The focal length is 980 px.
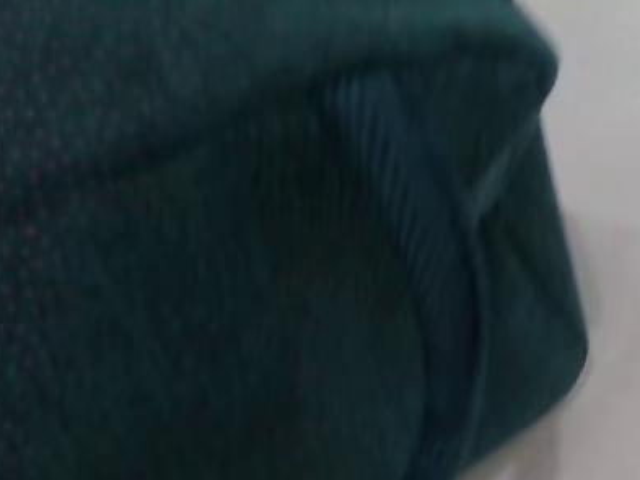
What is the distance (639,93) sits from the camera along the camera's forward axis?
15.89 inches

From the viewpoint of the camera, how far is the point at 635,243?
1.140ft

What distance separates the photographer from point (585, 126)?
39.7 centimetres

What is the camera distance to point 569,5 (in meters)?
0.455

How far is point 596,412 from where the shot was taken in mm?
302

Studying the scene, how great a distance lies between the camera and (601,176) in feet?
1.228

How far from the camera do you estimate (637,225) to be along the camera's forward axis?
0.354 m

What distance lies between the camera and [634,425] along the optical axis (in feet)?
0.974
